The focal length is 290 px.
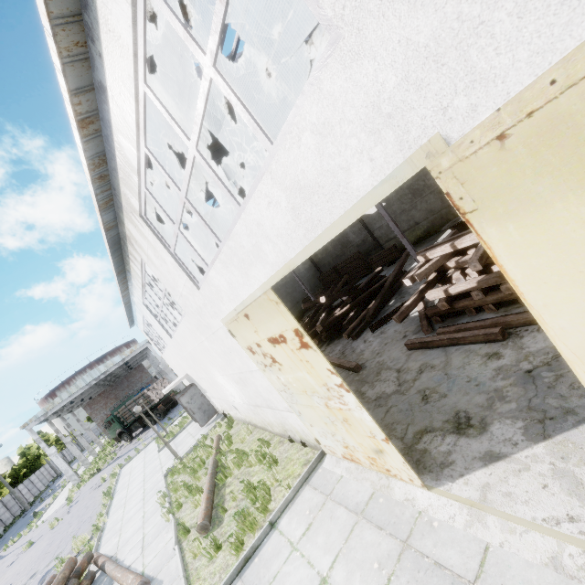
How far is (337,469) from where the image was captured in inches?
247

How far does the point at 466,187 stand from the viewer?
1650 mm

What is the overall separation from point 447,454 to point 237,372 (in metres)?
5.59

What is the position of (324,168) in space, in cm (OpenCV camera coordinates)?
(27, -103, 242)

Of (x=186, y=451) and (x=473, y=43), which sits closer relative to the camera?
(x=473, y=43)

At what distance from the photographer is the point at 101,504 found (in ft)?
56.8

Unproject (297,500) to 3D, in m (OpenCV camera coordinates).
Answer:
(0.11, 4.48, 6.30)

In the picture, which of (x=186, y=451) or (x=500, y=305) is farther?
(x=186, y=451)

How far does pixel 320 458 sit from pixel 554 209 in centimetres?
710

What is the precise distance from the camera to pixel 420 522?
419cm

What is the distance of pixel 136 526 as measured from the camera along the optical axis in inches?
429

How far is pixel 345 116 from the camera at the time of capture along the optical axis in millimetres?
2057

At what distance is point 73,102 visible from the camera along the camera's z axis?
4375mm

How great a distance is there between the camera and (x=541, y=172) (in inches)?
51.3

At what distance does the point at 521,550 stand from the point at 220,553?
19.8 feet

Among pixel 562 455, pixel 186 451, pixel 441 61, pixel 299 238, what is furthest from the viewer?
pixel 186 451

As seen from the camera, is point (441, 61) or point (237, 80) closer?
point (441, 61)

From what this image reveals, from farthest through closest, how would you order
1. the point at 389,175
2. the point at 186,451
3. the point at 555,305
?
the point at 186,451, the point at 389,175, the point at 555,305

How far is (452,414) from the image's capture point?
211 inches

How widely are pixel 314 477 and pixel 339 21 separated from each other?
24.7ft

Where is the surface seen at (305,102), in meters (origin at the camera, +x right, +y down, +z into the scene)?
(0.10, -1.43, 2.21)

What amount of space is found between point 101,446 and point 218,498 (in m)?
51.2

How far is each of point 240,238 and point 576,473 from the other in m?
4.94
